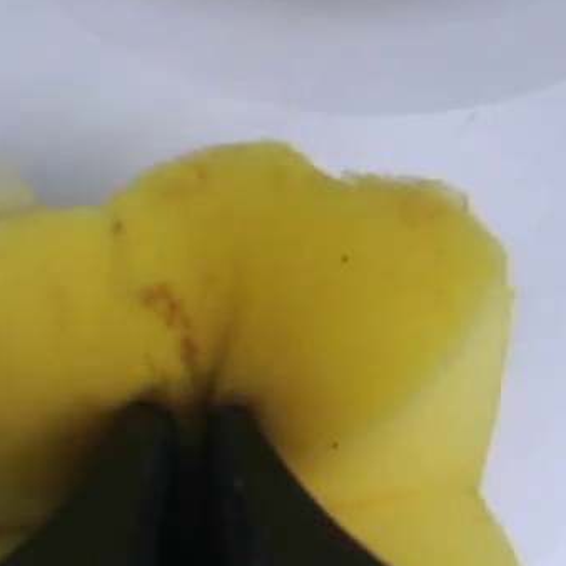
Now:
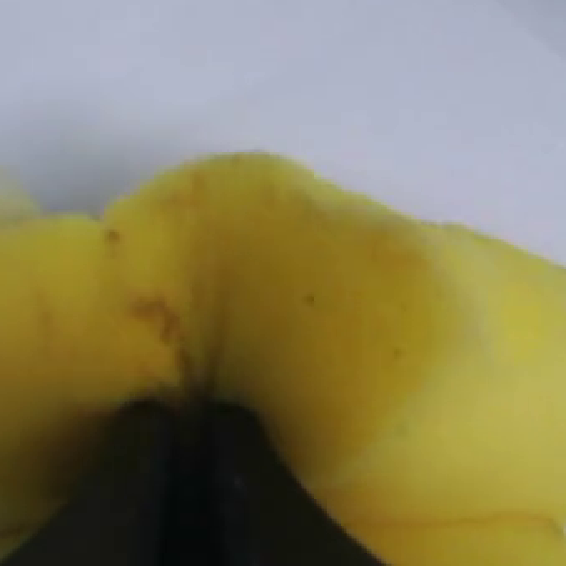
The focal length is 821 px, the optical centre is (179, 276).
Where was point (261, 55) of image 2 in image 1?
out of view
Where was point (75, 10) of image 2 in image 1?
out of view
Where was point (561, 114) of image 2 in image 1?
[35, 65]
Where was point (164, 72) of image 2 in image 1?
out of view
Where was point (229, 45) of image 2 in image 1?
out of view
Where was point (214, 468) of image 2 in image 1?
on the gripper
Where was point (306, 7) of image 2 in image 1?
out of view
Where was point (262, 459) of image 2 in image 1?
on the gripper
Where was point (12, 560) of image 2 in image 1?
on the gripper
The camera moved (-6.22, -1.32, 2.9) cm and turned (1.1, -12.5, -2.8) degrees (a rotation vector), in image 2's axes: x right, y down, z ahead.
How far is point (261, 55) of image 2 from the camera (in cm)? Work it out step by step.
Match in image 1: out of view, so can't triangulate
Depth ≈ 17.1 cm
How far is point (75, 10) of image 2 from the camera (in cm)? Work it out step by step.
Match in image 1: out of view, so can't triangulate
Depth ≈ 17.9 cm
